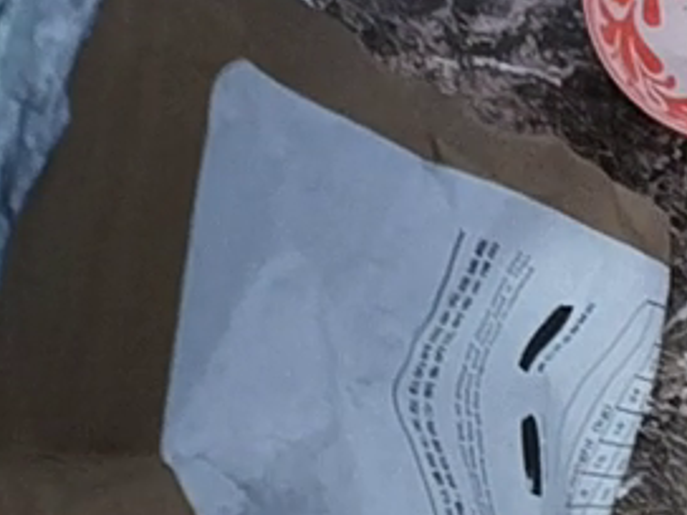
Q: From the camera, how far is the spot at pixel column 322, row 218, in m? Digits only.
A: 0.123
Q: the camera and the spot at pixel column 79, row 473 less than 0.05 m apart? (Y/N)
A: N.
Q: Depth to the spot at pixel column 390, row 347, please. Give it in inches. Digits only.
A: 5.5
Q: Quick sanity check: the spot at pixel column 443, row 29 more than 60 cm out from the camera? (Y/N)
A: N.
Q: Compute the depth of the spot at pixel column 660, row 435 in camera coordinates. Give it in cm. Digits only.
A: 34.7
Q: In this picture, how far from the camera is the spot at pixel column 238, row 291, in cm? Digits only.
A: 10.9
